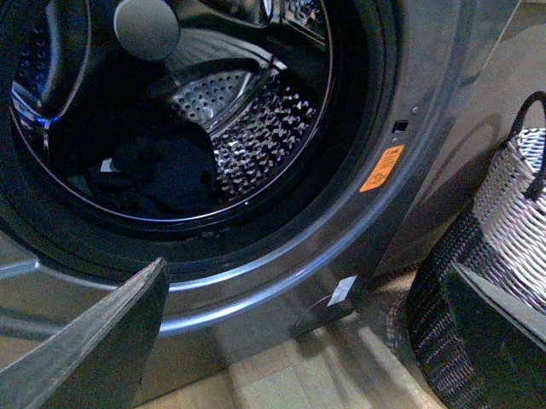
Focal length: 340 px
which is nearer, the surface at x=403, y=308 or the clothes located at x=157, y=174 the clothes located at x=157, y=174
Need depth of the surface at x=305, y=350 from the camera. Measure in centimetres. 65.2 cm
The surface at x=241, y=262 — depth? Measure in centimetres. 42.6 cm
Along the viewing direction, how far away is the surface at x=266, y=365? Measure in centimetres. 62.0 cm
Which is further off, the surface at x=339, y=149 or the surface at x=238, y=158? the surface at x=238, y=158
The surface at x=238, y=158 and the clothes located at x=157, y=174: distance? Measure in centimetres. 26.5 cm
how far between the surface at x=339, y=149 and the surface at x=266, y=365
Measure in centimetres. 43.1 cm
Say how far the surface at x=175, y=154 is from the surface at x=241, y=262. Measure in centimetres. 19.1 cm
